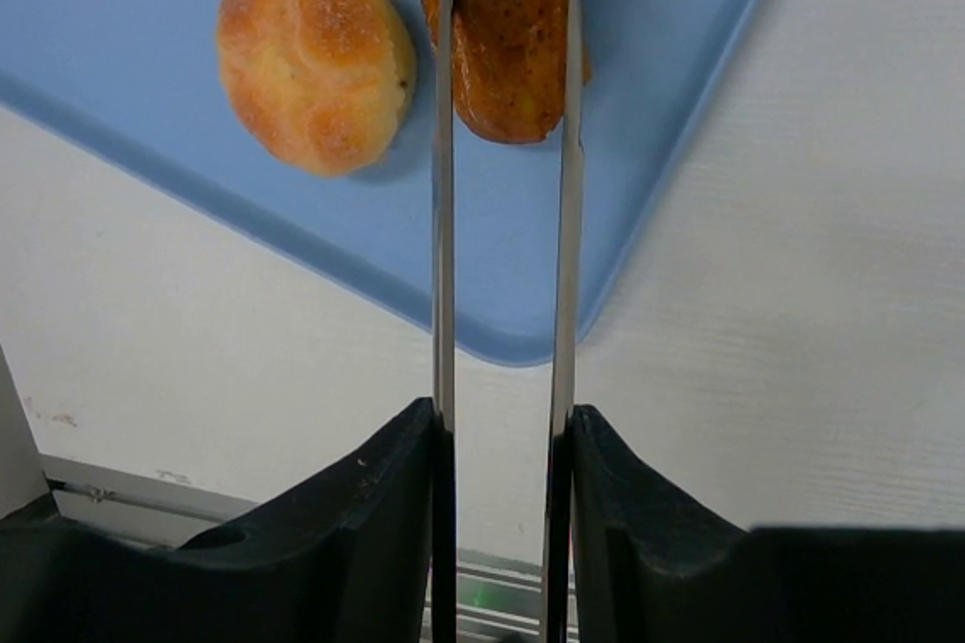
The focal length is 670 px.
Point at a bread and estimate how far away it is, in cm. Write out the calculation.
Location: (317, 61)
Edge pixels: (219, 15), (407, 109)
Apparent size = sqrt((407 - 219)^2 + (109 - 15)^2) = 210 px
True size ≈ 6.2 cm
Distance from the camera = focal length * true size / apparent size = 670 * 6.2 / 210 = 19.8 cm
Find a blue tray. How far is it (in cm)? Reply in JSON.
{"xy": [105, 5], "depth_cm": 24.4}
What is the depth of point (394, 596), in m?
0.093
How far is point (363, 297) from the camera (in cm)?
25.2
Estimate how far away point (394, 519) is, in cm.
9.3
